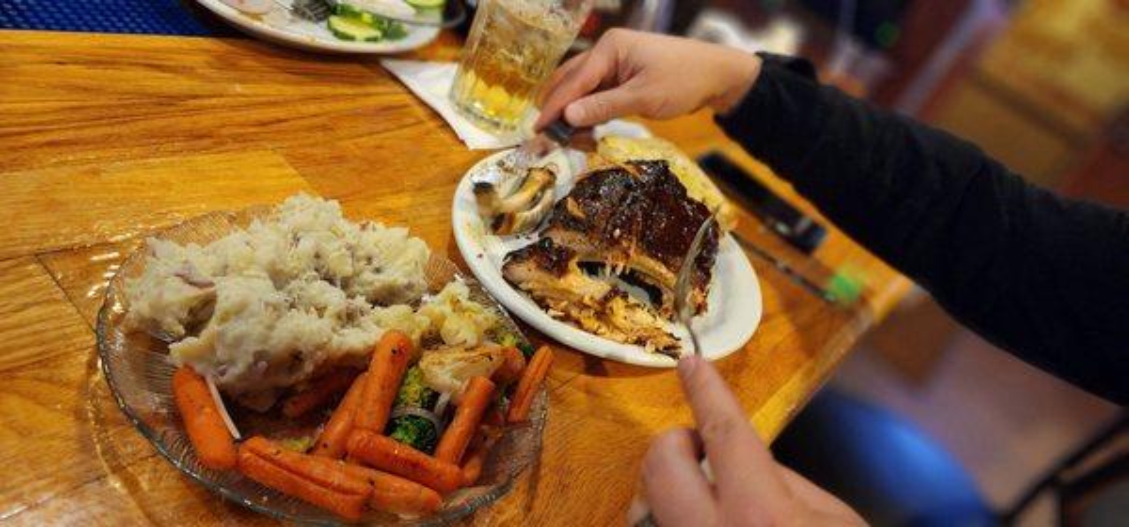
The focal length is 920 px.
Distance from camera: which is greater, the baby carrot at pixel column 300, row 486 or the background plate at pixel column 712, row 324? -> the background plate
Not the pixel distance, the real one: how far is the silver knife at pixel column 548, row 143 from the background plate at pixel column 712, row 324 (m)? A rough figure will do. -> 0.20 m
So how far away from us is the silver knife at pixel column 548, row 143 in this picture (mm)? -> 706 mm
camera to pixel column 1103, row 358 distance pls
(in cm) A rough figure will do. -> 67 cm
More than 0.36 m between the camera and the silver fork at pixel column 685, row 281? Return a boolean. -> true
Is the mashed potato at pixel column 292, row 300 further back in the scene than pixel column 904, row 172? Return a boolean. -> false
